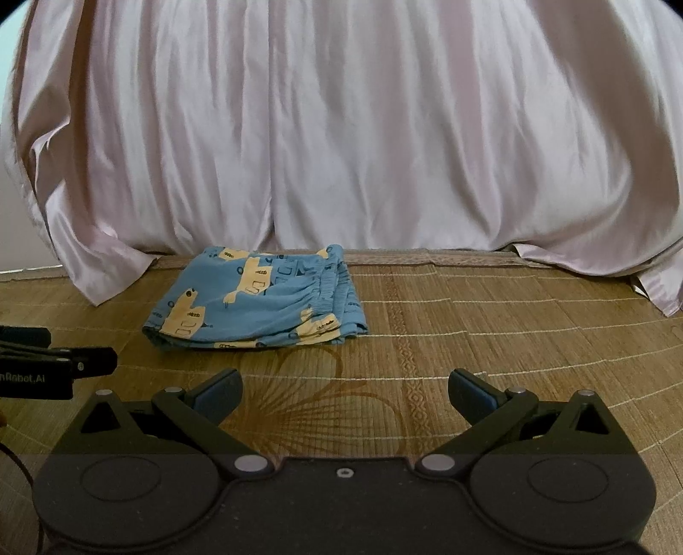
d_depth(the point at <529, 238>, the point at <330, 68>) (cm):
9.0
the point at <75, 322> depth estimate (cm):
32.8
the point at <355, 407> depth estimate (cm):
23.1
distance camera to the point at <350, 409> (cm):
22.9
